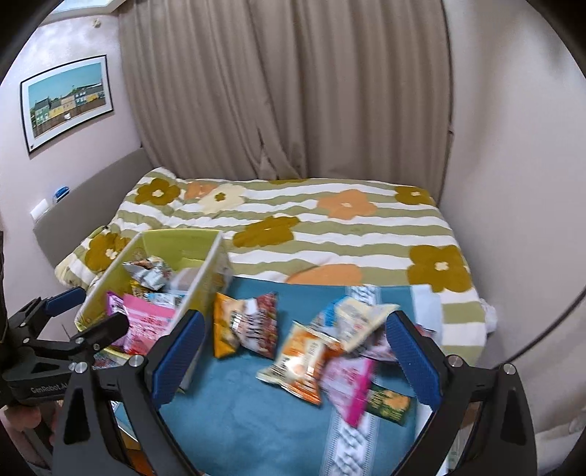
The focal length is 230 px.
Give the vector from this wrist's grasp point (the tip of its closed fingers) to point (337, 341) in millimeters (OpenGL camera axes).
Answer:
(63, -98, -179)

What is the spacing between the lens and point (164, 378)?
0.063 m

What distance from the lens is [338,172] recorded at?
1.319 m

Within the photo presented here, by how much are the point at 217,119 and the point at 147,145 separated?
0.616 metres

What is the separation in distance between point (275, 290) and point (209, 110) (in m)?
1.325

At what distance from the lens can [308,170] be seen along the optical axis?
139.2 cm

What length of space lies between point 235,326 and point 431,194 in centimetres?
138.5

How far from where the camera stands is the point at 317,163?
1.322 meters

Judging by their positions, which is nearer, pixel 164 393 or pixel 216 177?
pixel 164 393

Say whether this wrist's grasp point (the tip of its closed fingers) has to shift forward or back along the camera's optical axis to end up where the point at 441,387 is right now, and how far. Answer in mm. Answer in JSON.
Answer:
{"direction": "back", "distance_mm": 75}

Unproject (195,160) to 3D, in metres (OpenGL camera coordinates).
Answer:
(-0.725, 0.658, -1.449)

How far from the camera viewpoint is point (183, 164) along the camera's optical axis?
4.769 ft

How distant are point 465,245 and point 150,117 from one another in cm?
214.1

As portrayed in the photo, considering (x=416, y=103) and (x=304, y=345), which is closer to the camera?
(x=304, y=345)

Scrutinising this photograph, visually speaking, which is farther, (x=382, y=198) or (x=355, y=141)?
(x=355, y=141)

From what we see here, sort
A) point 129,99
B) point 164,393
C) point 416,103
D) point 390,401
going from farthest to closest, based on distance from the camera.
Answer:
point 129,99 > point 416,103 > point 390,401 > point 164,393

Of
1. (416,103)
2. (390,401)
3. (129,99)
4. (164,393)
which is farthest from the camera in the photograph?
(129,99)

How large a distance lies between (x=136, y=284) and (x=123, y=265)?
0.055 metres

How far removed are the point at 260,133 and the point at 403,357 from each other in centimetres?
140.0

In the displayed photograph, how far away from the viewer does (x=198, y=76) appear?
1.011m

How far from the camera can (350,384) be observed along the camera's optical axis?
252mm

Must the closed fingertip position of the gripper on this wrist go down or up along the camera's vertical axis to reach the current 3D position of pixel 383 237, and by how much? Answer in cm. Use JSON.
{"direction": "up", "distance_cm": 8.6}

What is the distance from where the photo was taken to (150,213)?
103.4cm

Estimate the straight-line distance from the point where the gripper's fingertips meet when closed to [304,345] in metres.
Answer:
0.203

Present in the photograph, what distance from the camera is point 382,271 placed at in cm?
69.9

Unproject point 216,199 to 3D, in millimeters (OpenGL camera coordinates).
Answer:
(-419, 273, -1153)

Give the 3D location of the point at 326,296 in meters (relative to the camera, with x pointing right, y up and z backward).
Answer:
(0.065, -0.094, -0.440)
